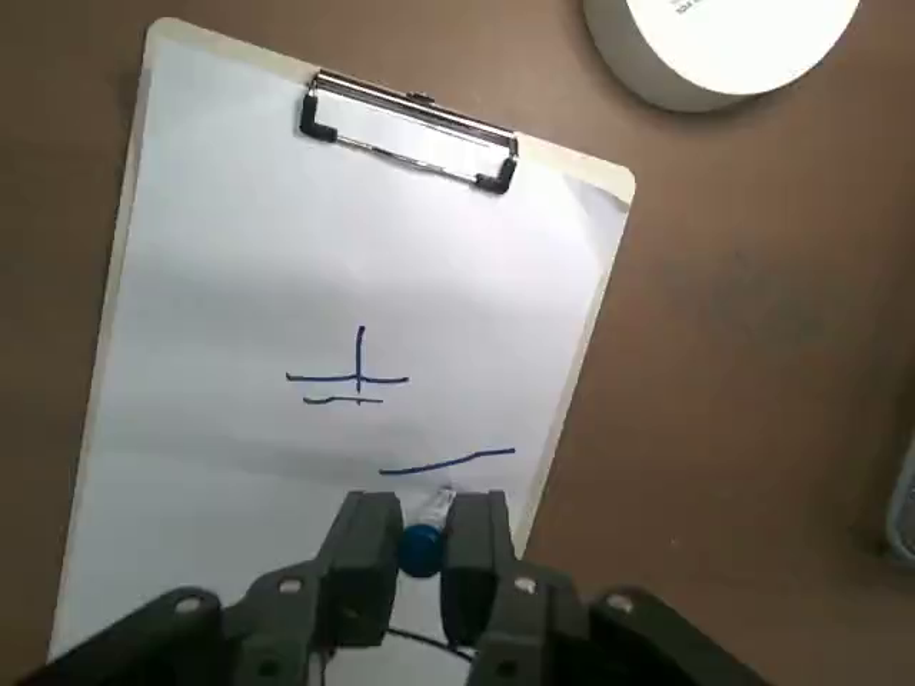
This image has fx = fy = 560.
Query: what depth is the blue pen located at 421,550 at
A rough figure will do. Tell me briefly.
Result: The blue pen located at 421,550 has a depth from the camera of 132 millimeters.
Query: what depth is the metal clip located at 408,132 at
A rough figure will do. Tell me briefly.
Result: The metal clip located at 408,132 has a depth from the camera of 242 millimeters.
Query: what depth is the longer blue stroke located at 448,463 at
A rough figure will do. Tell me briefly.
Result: The longer blue stroke located at 448,463 has a depth from the camera of 283 millimeters.
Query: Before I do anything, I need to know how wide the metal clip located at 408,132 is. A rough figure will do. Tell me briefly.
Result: The metal clip located at 408,132 is approximately 31 millimeters in width.
